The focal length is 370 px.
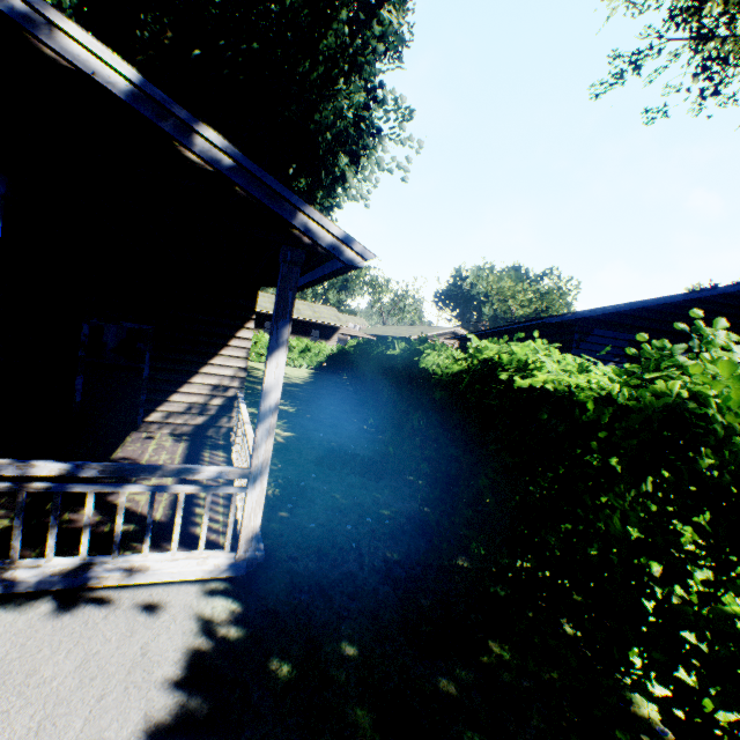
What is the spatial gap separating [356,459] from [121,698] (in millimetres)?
6168

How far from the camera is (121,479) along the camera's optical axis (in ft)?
18.5

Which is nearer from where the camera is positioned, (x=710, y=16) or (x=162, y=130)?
(x=162, y=130)

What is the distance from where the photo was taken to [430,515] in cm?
541

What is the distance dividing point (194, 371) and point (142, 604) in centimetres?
550

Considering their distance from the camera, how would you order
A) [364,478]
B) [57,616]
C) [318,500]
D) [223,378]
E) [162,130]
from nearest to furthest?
[162,130]
[57,616]
[318,500]
[364,478]
[223,378]

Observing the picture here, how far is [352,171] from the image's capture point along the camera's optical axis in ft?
64.5

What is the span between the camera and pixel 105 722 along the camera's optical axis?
8.00 feet

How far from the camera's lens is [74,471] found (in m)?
3.43

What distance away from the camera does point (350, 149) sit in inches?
509

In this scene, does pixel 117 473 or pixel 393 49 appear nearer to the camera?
pixel 117 473

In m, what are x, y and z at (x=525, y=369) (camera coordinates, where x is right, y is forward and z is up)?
(1.50, 3.57, 0.01)

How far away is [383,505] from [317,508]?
122 cm

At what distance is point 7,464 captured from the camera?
10.6 feet

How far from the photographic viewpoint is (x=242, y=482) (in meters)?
5.46

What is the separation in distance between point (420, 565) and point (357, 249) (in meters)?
4.04

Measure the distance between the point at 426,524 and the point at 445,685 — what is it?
95.2 inches

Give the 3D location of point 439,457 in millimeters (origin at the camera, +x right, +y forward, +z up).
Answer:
(1105, 5844, -1379)

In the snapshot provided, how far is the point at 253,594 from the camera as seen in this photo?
3.83m

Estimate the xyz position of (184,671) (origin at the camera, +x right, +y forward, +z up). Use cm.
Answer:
(-144, 288, -235)

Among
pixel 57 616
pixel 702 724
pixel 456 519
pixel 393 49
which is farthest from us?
pixel 393 49

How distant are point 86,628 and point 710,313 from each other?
1592 cm
